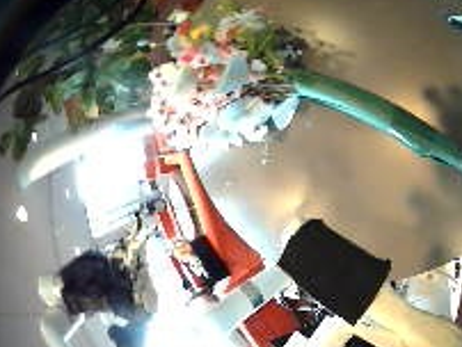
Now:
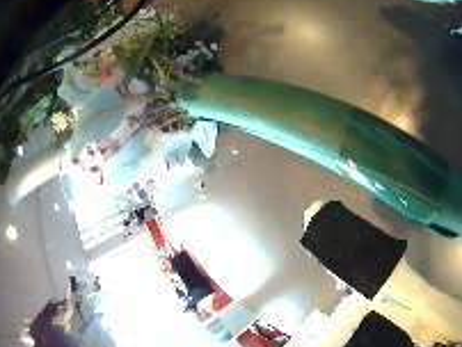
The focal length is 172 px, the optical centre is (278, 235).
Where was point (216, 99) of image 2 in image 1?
[327, 89]
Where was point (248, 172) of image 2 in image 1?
[320, 139]
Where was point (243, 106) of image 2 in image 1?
[344, 96]
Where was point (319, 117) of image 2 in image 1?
[383, 108]
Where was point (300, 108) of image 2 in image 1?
[374, 102]
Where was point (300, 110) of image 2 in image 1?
[374, 103]
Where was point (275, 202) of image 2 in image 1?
[340, 158]
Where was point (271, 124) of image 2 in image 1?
[359, 107]
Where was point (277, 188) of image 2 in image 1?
[343, 148]
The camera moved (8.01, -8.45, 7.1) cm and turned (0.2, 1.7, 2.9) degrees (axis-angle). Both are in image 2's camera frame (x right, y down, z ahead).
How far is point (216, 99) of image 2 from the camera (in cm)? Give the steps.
Match in image 1: (327, 89)
Lens distortion: too large to triangulate
Estimated depth ~ 8.4 cm
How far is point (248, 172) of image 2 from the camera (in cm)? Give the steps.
Match in image 1: (320, 139)
Lens distortion: too large to triangulate
Estimated depth ~ 17.1 cm
